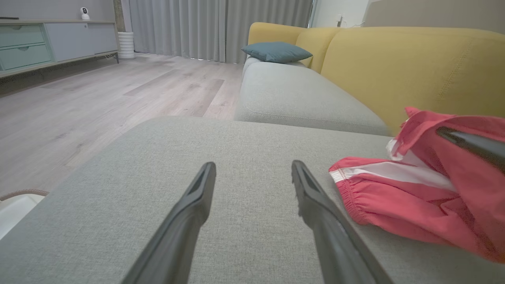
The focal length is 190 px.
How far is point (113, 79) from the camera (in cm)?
188.4
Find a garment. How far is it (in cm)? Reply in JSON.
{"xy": [427, 193], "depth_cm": 20.8}
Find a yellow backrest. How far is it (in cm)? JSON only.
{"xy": [427, 68], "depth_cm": 60.4}
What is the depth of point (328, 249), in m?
0.066
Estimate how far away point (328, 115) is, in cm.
67.4
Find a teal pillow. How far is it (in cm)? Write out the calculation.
Position in the image: (279, 52)
Endpoints: (244, 52), (309, 52)
Size in pixels = 309 - 244 = 65 px
Physical size: about 57.8 cm
Distance = focal length * physical size / size in pixels = 190 * 57.8 / 65 = 169.0 cm
